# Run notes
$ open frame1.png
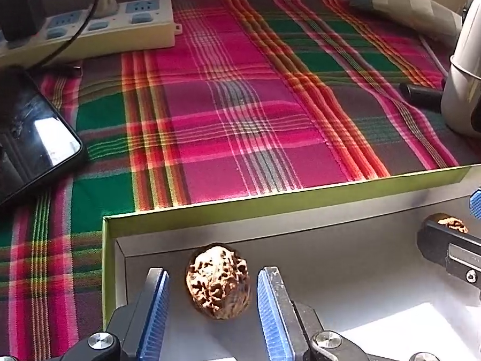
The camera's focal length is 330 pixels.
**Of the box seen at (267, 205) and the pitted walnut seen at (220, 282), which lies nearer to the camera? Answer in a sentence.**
Between the pitted walnut seen at (220, 282) and the box seen at (267, 205), the nearer to the camera turns out to be the pitted walnut.

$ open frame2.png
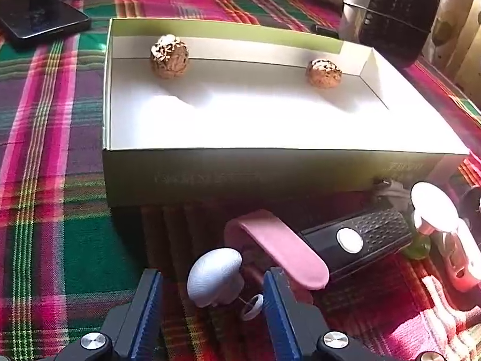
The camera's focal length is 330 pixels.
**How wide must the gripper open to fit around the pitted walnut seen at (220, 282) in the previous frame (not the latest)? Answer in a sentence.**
Side to side, the width of the pitted walnut seen at (220, 282) in the previous frame (not the latest) is about 2.5 cm.

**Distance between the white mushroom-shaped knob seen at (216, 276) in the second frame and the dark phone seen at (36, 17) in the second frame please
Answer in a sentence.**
The estimated distance from the dark phone seen at (36, 17) in the second frame to the white mushroom-shaped knob seen at (216, 276) in the second frame is 30.2 cm.

